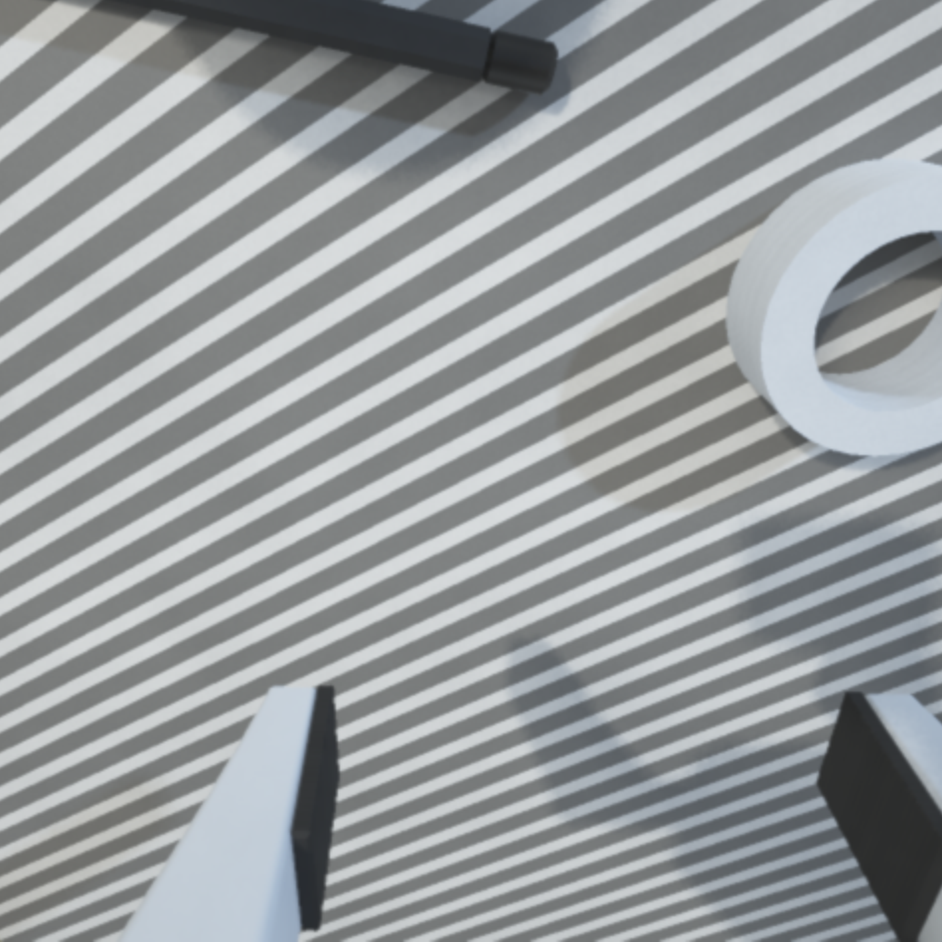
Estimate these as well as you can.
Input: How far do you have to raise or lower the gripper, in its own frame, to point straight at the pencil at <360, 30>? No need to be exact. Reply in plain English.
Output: A correction of 8 centimetres up.
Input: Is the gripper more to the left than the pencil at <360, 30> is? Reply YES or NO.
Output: NO.
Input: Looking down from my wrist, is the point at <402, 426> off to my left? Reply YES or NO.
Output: YES.
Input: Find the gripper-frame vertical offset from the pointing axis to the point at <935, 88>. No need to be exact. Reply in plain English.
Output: Offset is 7 centimetres up.
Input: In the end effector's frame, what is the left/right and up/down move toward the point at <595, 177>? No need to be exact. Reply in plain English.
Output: You'd go 1 centimetre to the right and 6 centimetres up.
